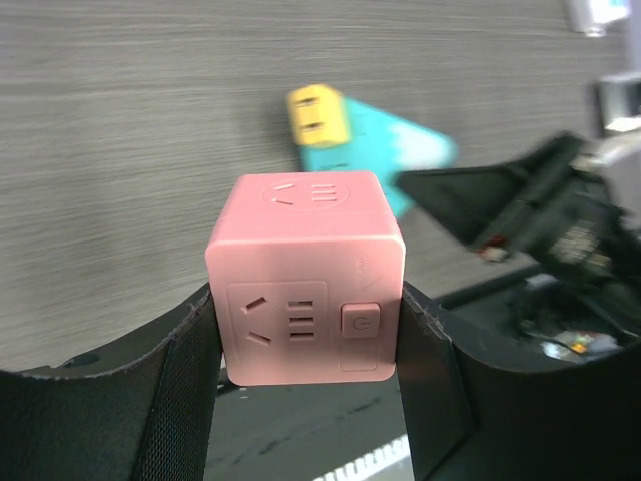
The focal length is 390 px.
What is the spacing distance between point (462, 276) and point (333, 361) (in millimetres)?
342

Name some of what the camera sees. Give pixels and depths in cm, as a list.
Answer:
- pink cube [304, 286]: 11.5 cm

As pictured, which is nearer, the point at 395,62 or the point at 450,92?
the point at 395,62

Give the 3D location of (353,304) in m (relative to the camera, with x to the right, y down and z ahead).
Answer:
(0.009, 0.019, 0.119)

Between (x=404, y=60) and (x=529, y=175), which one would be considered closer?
(x=529, y=175)

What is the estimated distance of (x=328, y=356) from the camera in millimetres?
128

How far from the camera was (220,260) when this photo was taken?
112 mm

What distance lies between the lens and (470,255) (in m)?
0.442

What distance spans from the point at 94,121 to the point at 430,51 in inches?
13.19

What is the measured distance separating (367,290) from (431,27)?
1.331 ft

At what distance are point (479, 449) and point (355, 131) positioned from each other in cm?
26.6

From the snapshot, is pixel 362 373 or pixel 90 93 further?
pixel 90 93

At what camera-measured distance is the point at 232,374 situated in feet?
0.425

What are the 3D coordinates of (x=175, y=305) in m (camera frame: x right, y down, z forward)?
(-0.113, 0.048, 0.304)

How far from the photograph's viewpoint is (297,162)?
13.82 inches

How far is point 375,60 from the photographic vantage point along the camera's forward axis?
389 millimetres

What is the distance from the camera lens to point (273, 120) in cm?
34.1

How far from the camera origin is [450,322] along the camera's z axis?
0.336 feet
